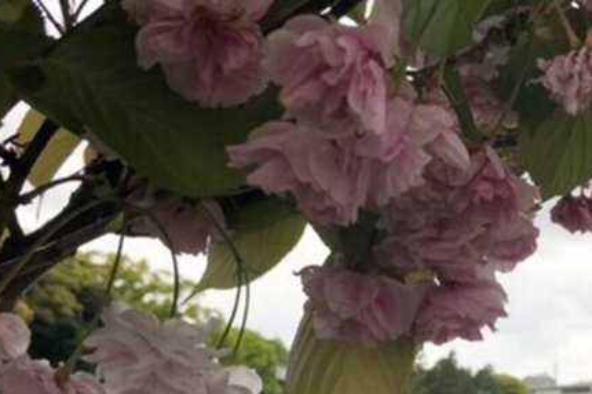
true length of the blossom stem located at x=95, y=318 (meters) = 0.057
